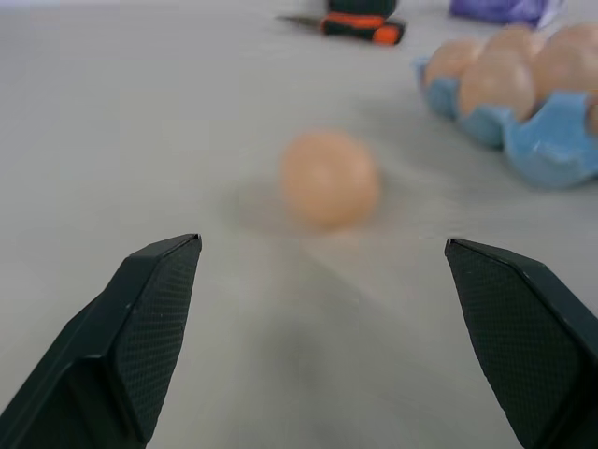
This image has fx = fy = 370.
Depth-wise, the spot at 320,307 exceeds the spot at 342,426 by 1.6 in.
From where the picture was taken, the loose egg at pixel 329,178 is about 6.0 in away.
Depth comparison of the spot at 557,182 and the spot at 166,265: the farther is the spot at 557,182.
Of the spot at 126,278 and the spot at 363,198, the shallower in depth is the spot at 126,278.
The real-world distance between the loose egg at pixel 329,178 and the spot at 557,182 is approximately 5.0 in.
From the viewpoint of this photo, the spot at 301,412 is 3.9 in away.
